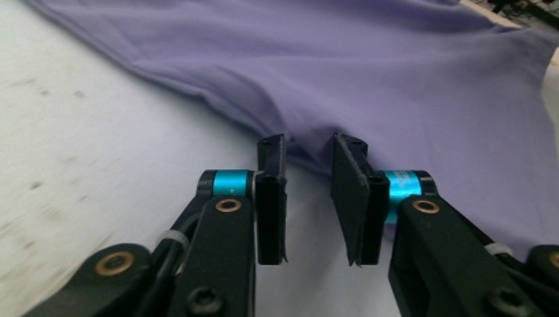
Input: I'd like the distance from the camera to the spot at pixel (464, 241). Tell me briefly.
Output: Somewhere near 6.1 centimetres.
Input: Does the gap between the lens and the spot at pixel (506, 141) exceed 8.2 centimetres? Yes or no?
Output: Yes
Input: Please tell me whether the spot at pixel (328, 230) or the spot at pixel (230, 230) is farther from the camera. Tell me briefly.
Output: The spot at pixel (328, 230) lies farther out.
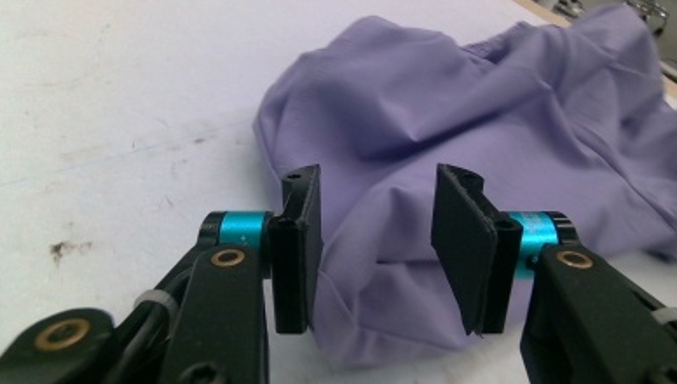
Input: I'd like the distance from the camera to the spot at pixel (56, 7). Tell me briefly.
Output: Somewhere near 24.1 centimetres.
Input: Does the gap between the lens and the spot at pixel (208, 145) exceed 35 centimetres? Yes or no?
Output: No
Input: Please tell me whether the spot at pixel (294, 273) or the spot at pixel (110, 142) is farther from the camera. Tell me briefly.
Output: The spot at pixel (110, 142) lies farther out.
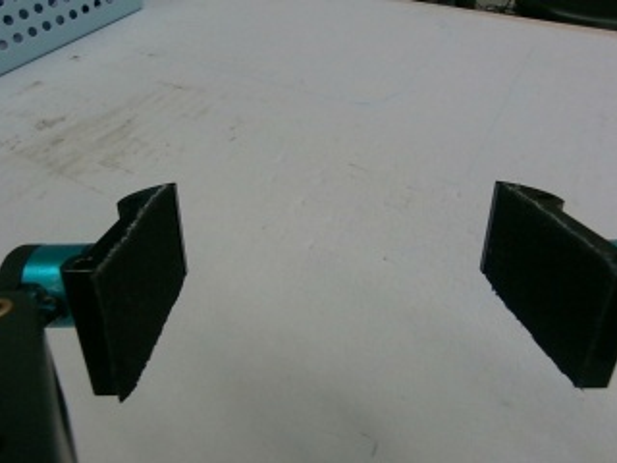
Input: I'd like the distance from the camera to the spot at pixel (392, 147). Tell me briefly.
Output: Somewhere near 26.9 centimetres.
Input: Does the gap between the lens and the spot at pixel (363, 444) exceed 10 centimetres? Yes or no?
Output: Yes
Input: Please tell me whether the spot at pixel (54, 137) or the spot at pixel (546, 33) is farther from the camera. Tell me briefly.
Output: The spot at pixel (546, 33) lies farther out.
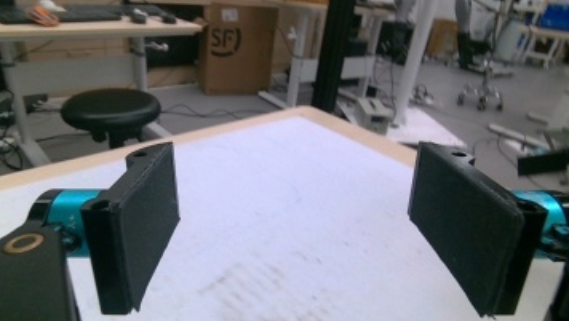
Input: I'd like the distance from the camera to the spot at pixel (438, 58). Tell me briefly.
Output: Somewhere near 503.2 centimetres.
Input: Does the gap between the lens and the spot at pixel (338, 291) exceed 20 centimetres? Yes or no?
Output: Yes
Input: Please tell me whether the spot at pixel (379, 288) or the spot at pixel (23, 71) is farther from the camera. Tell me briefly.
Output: The spot at pixel (23, 71) lies farther out.
